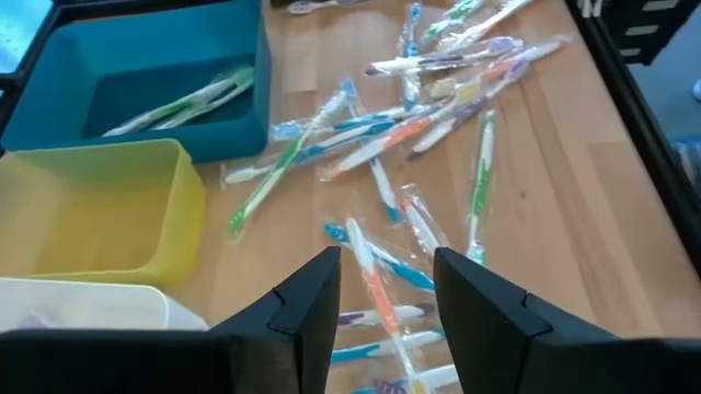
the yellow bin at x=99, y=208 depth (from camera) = 0.38 metres.
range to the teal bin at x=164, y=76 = 0.46 metres.
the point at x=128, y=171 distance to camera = 0.37 metres.
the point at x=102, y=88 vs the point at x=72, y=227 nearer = The point at x=72, y=227.
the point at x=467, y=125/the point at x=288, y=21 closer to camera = The point at x=467, y=125.
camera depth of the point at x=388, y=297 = 0.31 metres.
